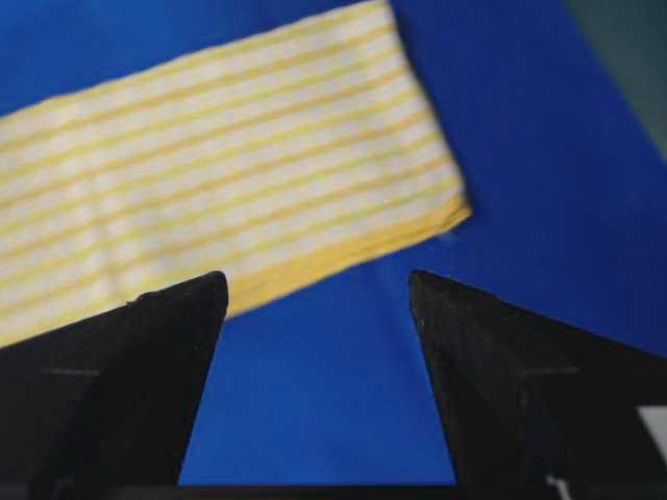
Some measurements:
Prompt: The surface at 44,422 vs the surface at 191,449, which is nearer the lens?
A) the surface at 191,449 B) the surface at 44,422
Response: B

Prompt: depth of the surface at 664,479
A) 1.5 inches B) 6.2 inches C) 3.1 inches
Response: C

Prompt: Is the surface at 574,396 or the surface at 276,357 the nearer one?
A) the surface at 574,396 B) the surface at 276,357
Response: A

